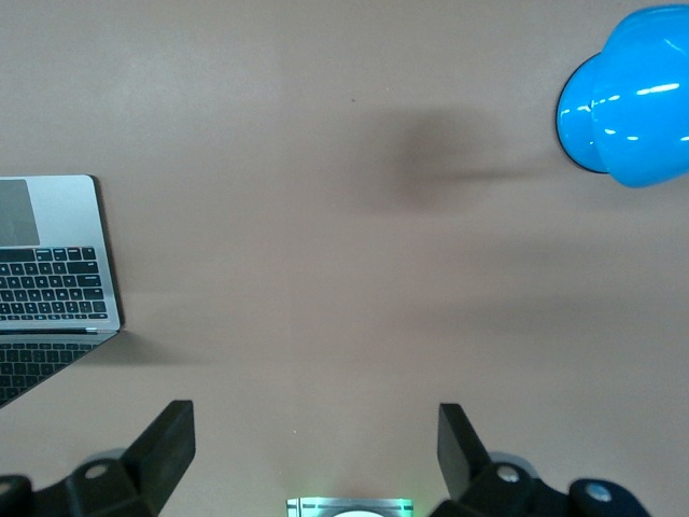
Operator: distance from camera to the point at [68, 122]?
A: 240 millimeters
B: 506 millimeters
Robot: B
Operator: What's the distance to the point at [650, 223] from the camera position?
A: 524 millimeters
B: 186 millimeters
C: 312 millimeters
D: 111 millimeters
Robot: A
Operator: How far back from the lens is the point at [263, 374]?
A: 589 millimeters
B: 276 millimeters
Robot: A
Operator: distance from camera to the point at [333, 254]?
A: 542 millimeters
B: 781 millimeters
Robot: A
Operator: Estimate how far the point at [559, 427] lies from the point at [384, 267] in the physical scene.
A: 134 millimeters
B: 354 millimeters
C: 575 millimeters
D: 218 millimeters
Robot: B
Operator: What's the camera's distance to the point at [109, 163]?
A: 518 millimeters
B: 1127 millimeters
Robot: A
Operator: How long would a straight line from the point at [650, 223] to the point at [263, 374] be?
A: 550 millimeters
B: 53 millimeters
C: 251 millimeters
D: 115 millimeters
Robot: A
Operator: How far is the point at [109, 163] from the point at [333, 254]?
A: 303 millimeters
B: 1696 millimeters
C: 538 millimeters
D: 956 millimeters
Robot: A
